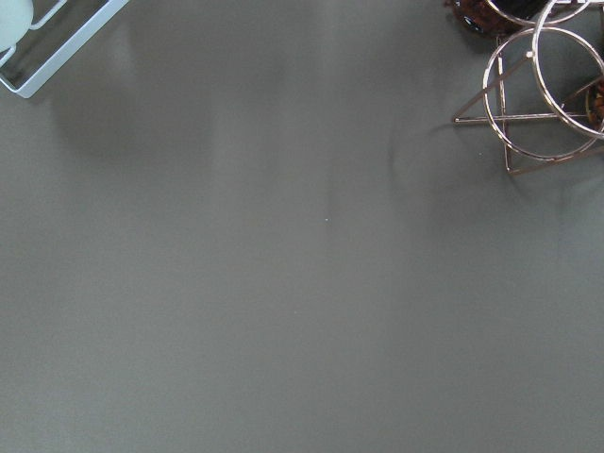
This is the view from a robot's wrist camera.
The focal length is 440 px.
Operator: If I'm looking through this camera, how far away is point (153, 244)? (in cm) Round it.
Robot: 33 cm
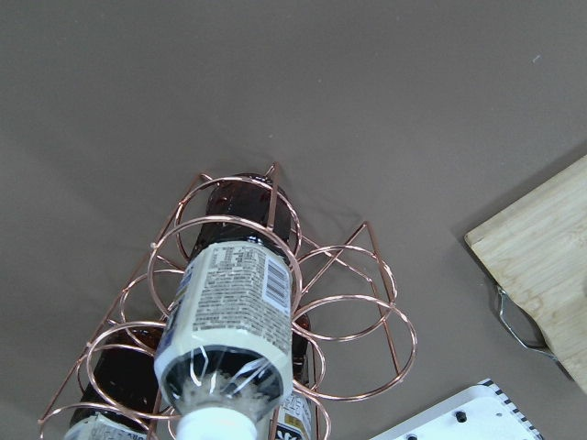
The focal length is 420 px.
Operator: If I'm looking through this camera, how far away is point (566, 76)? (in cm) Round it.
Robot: 30 cm
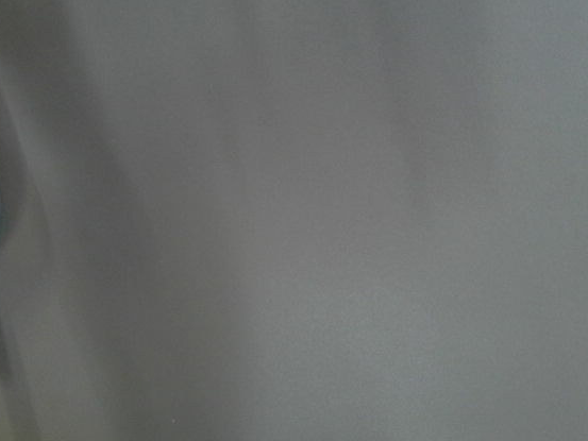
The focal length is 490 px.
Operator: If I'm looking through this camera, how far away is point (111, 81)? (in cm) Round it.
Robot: 28 cm
